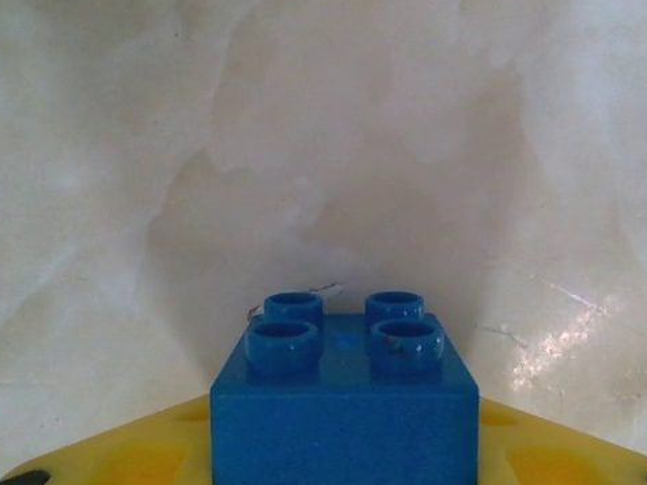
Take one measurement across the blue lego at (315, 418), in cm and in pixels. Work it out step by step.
Real span ≈ 3.2 cm
Edge pixels: (211, 418), (477, 418)
Span in the image = 477 − 211 = 266 px
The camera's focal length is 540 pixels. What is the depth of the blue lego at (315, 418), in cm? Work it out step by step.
Distance = focal length × real span / span in the image = 540 × 3.2 / 266 = 6.5 cm
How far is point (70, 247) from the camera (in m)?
0.09
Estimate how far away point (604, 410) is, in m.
0.10
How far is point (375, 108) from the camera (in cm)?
9.0
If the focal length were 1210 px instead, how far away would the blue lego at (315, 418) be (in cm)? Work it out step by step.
Distance = focal length × real span / span in the image = 1210 × 3.2 / 266 = 14.6 cm
